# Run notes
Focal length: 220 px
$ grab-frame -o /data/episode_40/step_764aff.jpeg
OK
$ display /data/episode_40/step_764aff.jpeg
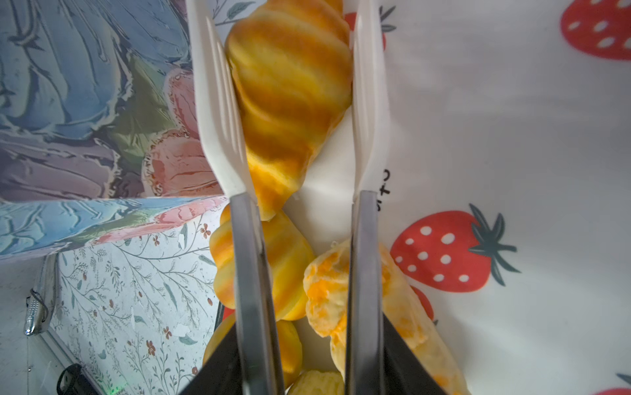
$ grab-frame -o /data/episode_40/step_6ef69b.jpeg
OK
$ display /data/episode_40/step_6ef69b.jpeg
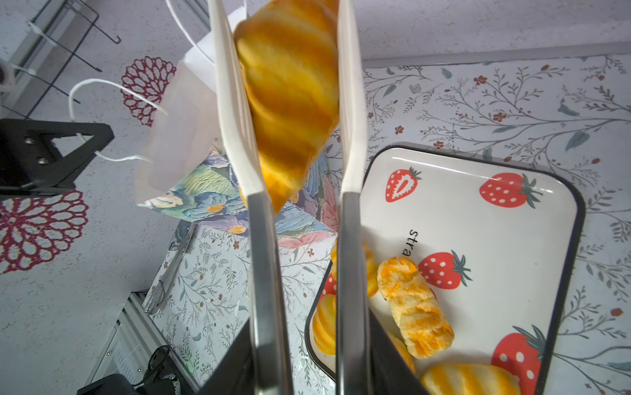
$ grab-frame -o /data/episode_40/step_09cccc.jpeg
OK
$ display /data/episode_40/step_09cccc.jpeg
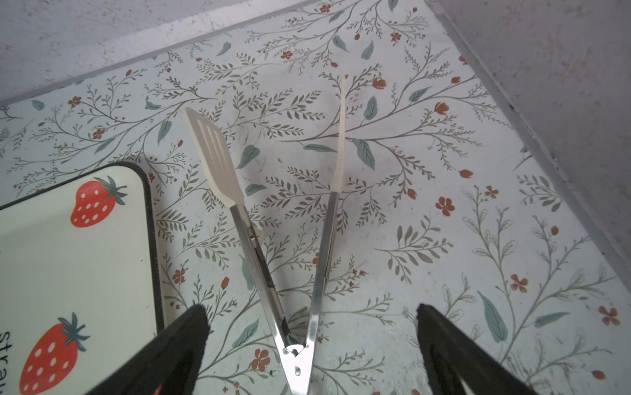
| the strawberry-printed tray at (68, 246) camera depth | 0.232m. |
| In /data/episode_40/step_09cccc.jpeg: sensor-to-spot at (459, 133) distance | 0.233m. |
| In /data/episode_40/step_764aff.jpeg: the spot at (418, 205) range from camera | 0.139m. |
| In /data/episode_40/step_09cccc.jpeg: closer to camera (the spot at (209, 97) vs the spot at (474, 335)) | The spot at (474, 335). |
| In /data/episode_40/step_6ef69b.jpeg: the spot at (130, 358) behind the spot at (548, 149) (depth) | 0.236m. |
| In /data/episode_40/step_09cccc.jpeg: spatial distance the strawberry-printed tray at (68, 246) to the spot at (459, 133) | 0.427m. |
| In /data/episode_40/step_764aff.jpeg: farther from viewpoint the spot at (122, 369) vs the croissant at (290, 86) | The spot at (122, 369). |
